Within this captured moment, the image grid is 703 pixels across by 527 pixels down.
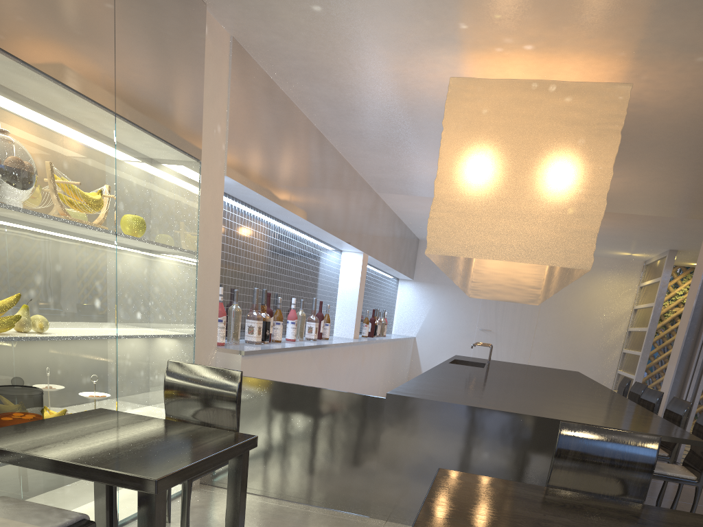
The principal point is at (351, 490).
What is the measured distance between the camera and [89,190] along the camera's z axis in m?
1.10

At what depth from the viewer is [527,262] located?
4.90 ft

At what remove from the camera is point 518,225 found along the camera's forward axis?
4.84ft

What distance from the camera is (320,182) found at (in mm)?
2313

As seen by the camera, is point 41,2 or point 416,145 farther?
point 416,145

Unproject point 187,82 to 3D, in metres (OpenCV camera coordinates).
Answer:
(-0.39, -0.96, 1.33)

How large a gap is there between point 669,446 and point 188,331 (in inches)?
66.5

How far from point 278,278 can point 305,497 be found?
117 centimetres

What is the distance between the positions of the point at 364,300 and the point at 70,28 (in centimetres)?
304

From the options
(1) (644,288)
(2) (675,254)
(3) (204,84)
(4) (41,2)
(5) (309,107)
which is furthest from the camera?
(1) (644,288)

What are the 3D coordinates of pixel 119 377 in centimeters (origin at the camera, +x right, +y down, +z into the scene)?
(-53, -26, 129)

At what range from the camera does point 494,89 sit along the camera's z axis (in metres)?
1.41

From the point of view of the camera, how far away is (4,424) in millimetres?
1006

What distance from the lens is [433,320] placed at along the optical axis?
5030 millimetres

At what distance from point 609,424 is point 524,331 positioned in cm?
366

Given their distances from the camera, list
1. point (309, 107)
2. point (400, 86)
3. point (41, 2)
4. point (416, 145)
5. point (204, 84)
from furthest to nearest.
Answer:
point (416, 145)
point (309, 107)
point (400, 86)
point (204, 84)
point (41, 2)

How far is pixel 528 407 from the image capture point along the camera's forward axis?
5.33 feet

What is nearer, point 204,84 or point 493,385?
point 204,84

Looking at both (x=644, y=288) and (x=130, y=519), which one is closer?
(x=130, y=519)

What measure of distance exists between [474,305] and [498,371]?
2287 millimetres

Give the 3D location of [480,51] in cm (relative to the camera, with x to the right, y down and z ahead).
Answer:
(32, -110, 141)

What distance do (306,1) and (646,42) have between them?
77cm

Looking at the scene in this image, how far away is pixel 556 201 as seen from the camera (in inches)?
56.9
